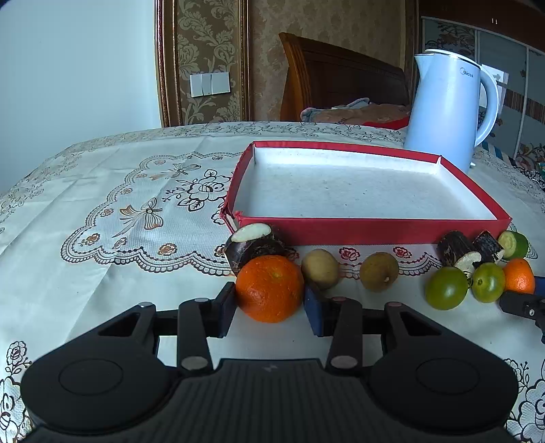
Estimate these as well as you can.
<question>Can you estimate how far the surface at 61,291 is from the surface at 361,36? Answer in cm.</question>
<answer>215.0 cm</answer>
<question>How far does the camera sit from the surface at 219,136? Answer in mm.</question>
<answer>Its depth is about 504 mm.</answer>
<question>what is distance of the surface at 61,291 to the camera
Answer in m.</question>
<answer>I'd estimate 0.162 m.</answer>
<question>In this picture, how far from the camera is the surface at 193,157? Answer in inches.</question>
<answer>Around 16.0 in.</answer>
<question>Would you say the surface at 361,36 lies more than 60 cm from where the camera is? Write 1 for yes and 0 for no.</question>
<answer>1</answer>
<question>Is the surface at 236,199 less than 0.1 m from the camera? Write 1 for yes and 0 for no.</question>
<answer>0</answer>
